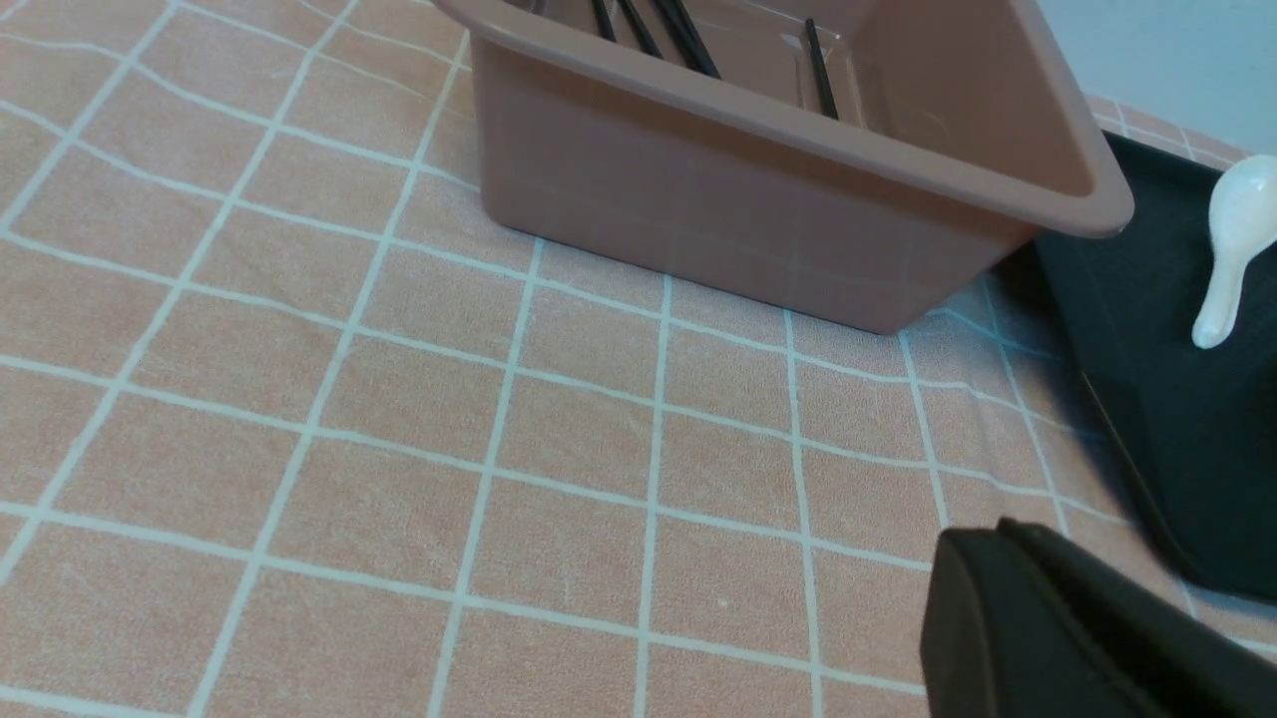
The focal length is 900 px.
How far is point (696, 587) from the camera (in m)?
0.240
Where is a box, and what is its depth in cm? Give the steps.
Position in the image: (759, 218)
Edges: (479, 167), (1118, 167)
Size in the image = 1118 - 479 = 639 px
True size ≈ 20.4 cm
Depth = focal length × true size / size in the image = 900 × 20.4 / 639 = 28.7 cm
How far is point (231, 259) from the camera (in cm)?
26.2
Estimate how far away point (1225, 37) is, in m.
0.527
